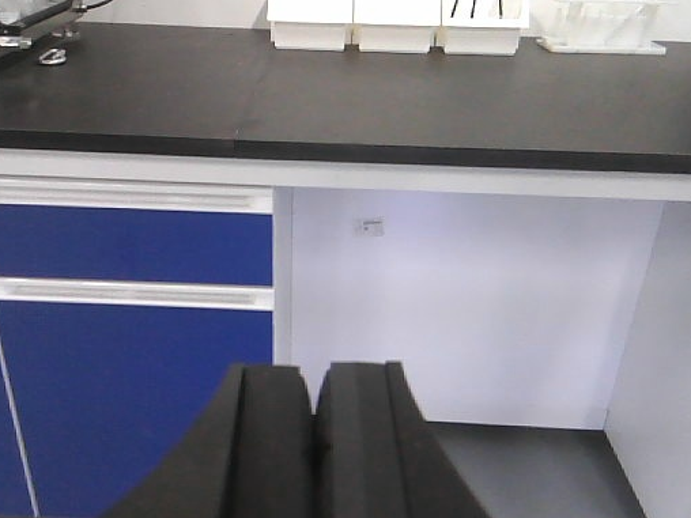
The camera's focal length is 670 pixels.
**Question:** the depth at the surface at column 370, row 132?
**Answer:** 80.4 centimeters

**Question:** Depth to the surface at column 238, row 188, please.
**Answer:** 81.9 centimeters

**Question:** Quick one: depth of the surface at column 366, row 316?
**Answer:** 132.2 centimeters

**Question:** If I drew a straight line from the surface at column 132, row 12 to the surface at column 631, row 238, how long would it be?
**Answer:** 108.2 centimeters

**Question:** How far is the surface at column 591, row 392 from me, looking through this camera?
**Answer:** 141.5 centimeters

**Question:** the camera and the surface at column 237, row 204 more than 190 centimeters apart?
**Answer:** no

